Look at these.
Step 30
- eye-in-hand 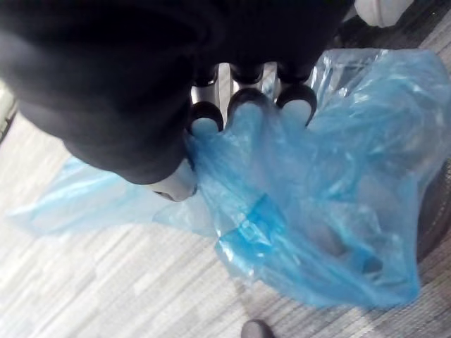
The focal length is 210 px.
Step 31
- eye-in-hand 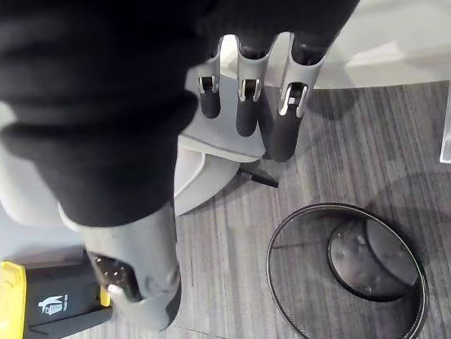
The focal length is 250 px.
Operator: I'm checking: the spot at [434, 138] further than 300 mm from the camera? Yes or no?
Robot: Yes.
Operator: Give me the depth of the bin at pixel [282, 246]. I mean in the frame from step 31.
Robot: 721 mm.
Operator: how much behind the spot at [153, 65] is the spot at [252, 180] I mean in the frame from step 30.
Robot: 50 mm.
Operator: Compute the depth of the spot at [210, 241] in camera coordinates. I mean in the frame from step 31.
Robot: 884 mm.
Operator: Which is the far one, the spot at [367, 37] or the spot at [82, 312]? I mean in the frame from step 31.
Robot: The spot at [82, 312].
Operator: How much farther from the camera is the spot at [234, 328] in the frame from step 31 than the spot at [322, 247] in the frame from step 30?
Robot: 598 mm.
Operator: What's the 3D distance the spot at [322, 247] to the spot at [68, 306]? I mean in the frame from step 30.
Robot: 1098 mm.
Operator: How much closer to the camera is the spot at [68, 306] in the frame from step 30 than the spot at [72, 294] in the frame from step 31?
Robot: 242 mm.
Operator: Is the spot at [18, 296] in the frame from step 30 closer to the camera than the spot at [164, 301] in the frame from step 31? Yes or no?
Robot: No.
